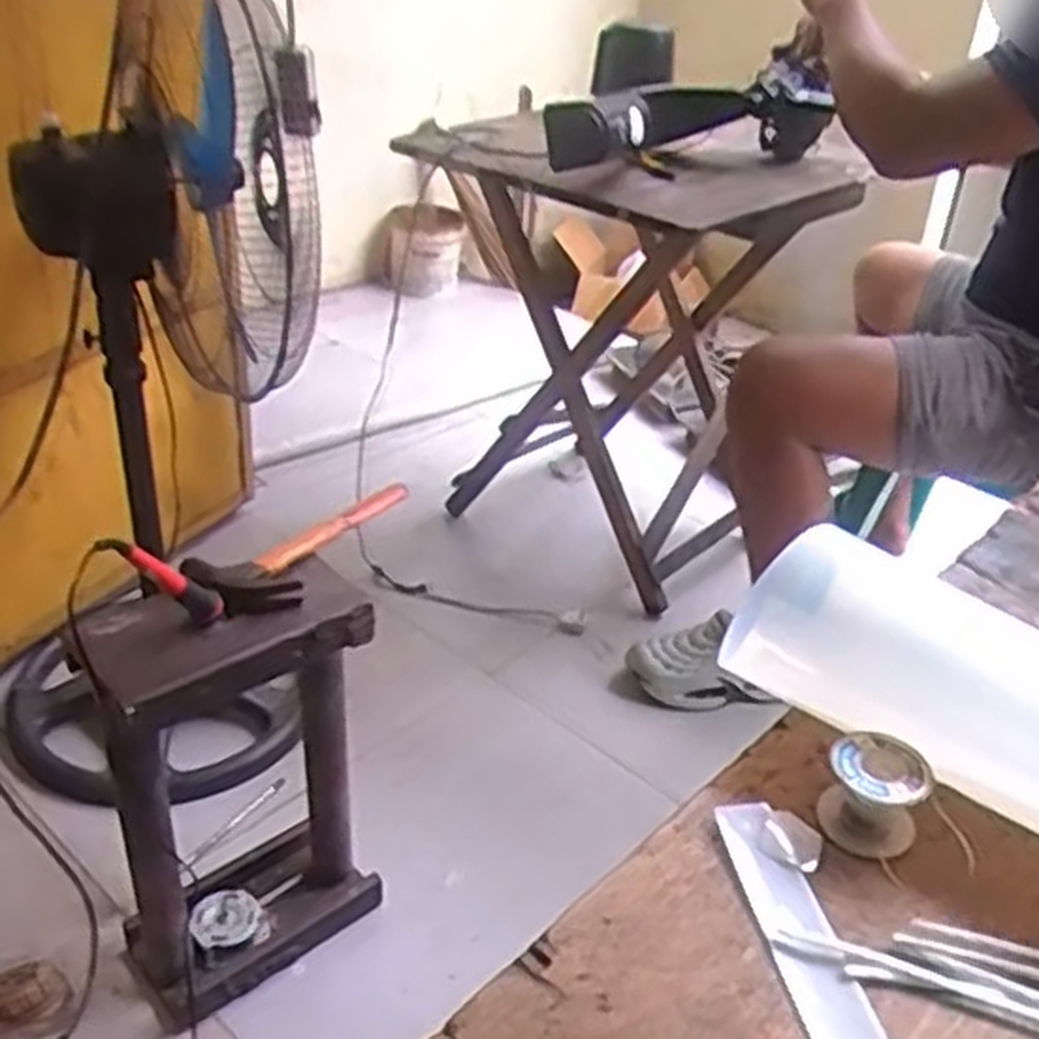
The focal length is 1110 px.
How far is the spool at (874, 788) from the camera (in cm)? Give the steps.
Endpoints: (873, 732), (873, 860)
Actual size: about 6.6 cm
Size in pixels = 860 - 732 = 128 px
Distance = focal length * actual size / size in pixels = 1110 * 6.6 / 128 = 57.2 cm
